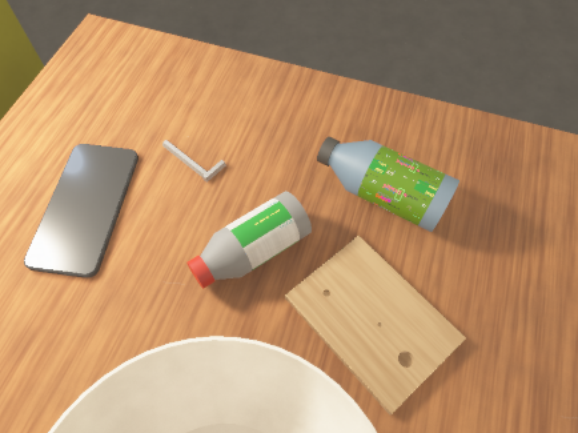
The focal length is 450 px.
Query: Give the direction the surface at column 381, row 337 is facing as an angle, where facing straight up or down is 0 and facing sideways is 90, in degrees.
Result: 0°.
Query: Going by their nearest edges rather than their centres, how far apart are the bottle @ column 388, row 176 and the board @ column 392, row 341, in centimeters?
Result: 3.8 centimetres.
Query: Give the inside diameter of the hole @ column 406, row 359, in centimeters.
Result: 1.5 centimetres.
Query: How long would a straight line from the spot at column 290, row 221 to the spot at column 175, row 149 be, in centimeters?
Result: 17.9 centimetres.
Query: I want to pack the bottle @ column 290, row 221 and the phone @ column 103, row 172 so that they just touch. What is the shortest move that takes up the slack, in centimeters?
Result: 9.4 centimetres.
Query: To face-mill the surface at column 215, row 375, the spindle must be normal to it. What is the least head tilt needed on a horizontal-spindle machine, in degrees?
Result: 37°.
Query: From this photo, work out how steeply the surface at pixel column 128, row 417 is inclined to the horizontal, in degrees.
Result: 51°.
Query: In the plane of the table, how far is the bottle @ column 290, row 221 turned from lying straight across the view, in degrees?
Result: 36°.
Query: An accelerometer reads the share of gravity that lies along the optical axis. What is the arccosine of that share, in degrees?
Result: 30°.
